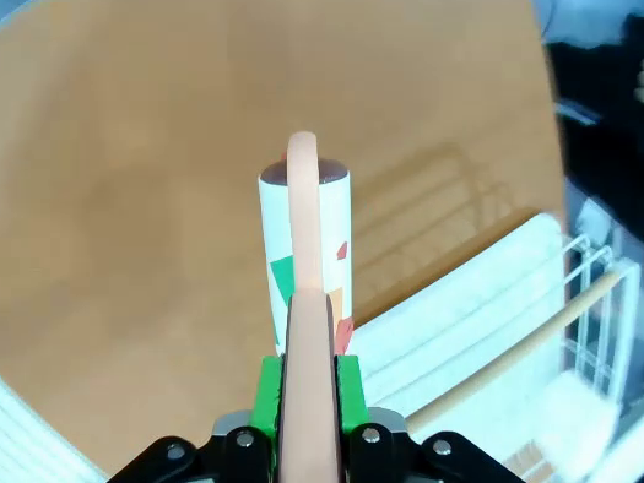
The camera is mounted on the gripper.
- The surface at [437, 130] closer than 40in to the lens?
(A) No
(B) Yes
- (B) Yes
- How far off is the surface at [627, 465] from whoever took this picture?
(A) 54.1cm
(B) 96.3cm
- (B) 96.3cm
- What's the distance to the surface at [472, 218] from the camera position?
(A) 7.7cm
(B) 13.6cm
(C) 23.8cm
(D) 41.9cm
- (D) 41.9cm
